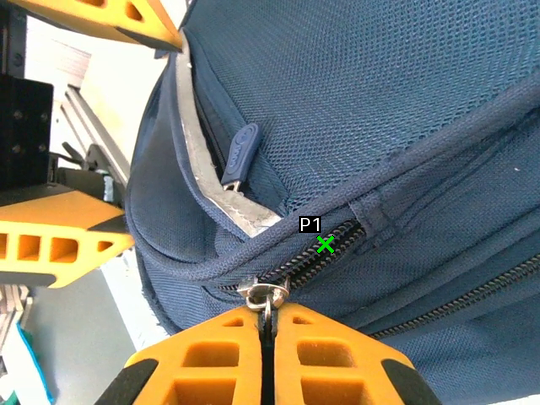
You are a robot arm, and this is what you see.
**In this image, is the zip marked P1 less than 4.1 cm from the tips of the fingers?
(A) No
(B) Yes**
(B) Yes

